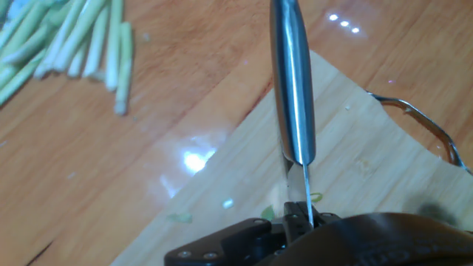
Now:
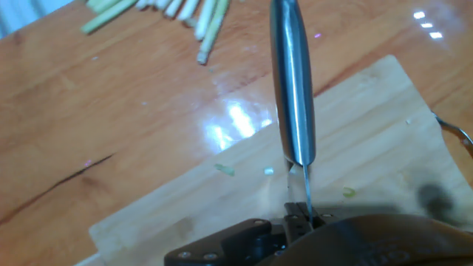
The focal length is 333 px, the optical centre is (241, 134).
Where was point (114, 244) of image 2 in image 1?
out of view
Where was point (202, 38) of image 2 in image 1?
[116, 88]
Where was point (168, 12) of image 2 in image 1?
[70, 72]
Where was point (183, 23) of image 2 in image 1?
[91, 79]
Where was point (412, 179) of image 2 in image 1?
[372, 162]
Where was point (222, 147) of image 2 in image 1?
[172, 194]
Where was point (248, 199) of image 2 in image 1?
hidden
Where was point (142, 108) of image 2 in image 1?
[70, 181]
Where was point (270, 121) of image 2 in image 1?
[214, 151]
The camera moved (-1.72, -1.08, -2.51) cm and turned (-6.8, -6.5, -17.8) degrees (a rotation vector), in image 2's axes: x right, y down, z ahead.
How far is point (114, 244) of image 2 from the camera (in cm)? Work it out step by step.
Match in image 1: out of view, so can't triangulate
Depth ≈ 31.5 cm
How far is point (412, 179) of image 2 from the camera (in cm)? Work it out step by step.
Match in image 1: (372, 162)
Lens distortion: small
With the camera's turn undone = (372, 162) rotated by (6.8, 6.5, 17.8) degrees = (406, 170)
Disparity in y = 170 − 179 = -9 px, too small to triangulate
Depth ≈ 30.2 cm
